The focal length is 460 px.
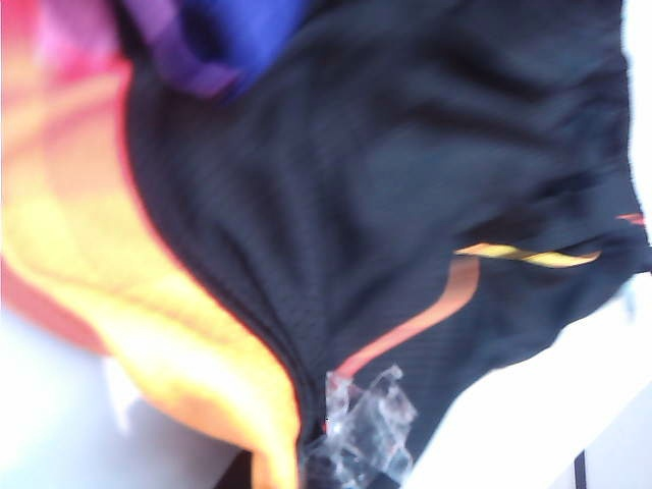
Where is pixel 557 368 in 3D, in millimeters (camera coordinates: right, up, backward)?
(142, -78, -295)

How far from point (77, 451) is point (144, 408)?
1.6cm

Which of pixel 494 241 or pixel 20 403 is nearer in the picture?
pixel 20 403

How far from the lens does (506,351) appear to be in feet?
0.729

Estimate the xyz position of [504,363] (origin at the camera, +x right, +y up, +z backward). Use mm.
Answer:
(82, -56, -223)

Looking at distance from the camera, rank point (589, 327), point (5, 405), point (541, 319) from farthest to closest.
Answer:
point (589, 327) → point (541, 319) → point (5, 405)

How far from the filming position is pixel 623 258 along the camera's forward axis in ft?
0.982

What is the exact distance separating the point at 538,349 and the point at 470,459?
0.067m

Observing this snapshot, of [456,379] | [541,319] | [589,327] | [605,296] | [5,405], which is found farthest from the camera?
[589,327]

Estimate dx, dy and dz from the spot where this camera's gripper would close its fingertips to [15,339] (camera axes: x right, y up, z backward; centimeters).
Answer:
(-5.5, 1.9, 0.1)

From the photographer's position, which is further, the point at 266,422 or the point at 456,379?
the point at 456,379

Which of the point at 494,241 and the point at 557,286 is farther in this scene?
the point at 557,286

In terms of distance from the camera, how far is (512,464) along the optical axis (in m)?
0.249

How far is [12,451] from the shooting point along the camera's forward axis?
0.093 metres

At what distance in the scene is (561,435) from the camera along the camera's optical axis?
0.982 ft

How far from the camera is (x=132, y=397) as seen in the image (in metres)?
0.109

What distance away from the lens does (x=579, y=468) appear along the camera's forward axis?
32.0cm

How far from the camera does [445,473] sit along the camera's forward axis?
20.3 cm

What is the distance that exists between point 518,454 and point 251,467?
0.222 m

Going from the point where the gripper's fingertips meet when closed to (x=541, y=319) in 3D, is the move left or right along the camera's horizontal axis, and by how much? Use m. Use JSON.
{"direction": "right", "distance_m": 0.116}

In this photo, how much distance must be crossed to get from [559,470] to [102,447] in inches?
11.47

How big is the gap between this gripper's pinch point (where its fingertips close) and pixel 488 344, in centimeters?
13.7

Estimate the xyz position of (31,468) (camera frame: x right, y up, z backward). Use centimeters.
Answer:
(-6.2, -4.6, -9.5)

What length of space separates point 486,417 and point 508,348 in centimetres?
3.7

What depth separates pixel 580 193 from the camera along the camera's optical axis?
0.258m

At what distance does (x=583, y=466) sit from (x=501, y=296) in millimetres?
197
